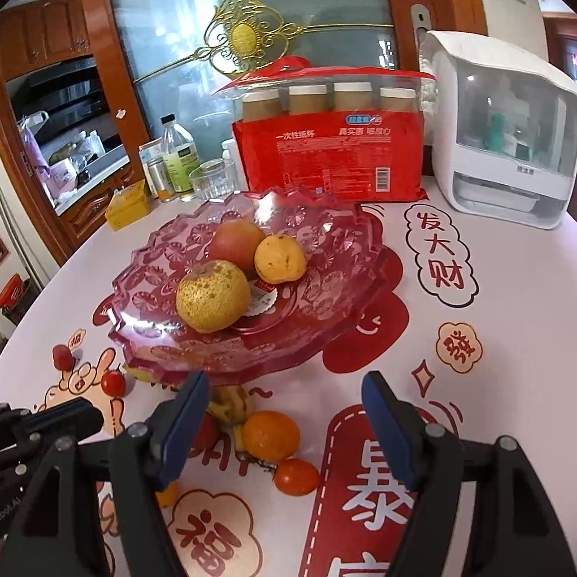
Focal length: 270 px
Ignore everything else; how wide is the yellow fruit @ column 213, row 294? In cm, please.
6.9 cm.
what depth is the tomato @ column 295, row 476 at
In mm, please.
151 mm.
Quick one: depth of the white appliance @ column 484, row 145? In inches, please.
11.9 in.
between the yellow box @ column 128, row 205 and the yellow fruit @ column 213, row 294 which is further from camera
The yellow box.
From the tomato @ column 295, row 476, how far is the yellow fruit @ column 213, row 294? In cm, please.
15.8 cm.
